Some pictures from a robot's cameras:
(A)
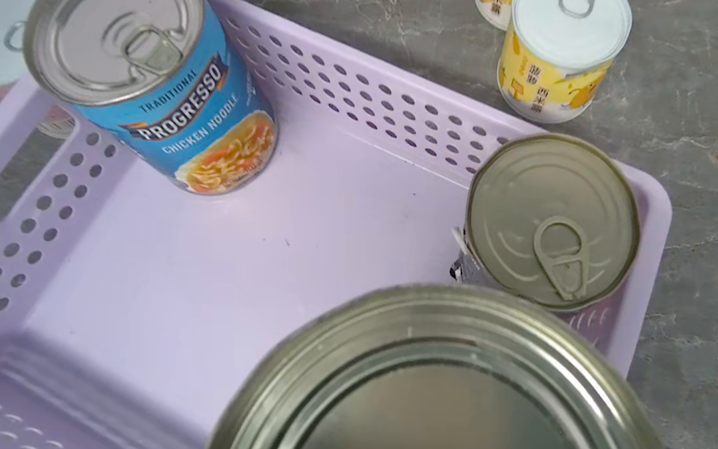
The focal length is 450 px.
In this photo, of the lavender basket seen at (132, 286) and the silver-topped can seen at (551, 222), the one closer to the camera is the silver-topped can.
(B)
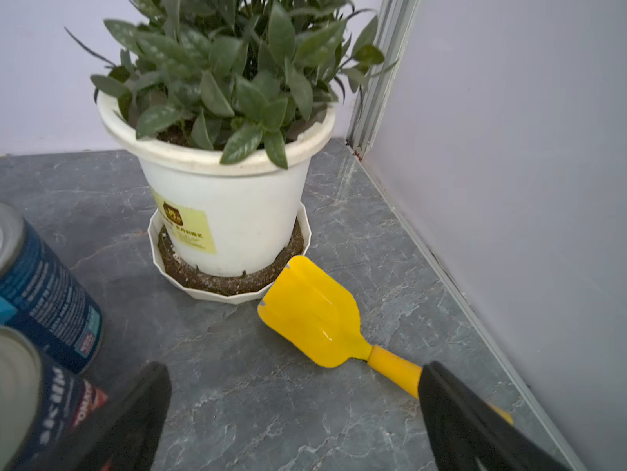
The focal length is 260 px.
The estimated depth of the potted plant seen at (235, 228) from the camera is 19.9cm.
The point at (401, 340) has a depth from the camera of 25.3cm.
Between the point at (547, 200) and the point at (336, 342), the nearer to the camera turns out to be the point at (336, 342).
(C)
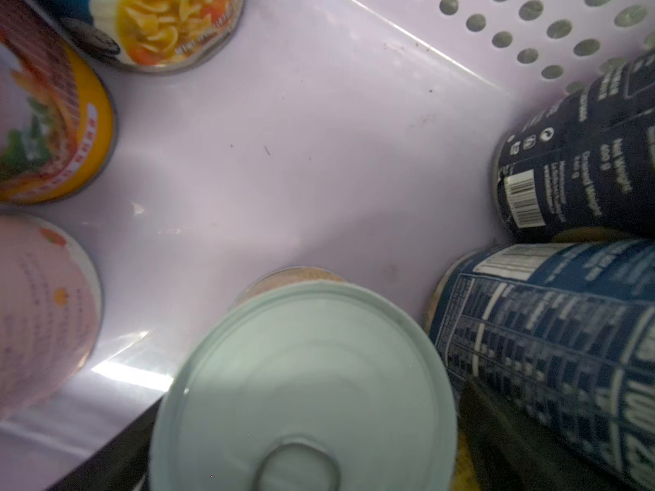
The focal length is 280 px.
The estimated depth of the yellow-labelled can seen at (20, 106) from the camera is 8.1cm.
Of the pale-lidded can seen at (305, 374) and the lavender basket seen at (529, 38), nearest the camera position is the pale-lidded can.
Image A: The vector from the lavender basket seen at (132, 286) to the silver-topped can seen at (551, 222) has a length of 26.4cm.
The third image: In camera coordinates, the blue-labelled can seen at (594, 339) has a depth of 6.5cm.
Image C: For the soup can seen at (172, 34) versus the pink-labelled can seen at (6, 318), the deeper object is the soup can.
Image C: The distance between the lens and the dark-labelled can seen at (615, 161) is 8.6cm.
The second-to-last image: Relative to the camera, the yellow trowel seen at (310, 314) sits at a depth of 23.7cm.
